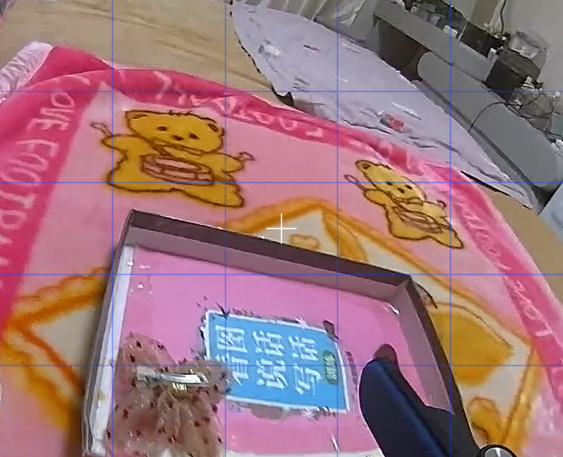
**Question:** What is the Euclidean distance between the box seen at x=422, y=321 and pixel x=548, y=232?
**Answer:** Approximately 80 cm

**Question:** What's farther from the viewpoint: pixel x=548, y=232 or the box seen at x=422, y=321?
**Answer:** Pixel x=548, y=232

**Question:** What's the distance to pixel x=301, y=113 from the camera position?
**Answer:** Approximately 78 cm

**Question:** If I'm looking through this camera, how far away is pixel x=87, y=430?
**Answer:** Approximately 21 cm

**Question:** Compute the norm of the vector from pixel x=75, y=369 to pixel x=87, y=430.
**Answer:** Approximately 7 cm

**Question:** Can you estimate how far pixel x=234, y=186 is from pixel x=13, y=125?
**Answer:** Approximately 27 cm

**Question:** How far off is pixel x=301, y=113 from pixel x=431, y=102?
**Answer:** Approximately 89 cm

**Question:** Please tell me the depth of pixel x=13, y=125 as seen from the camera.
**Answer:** Approximately 44 cm

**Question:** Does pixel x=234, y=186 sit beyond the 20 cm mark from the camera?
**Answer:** Yes

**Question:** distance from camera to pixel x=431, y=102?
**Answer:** Approximately 147 cm

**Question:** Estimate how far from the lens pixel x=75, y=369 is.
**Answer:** Approximately 27 cm

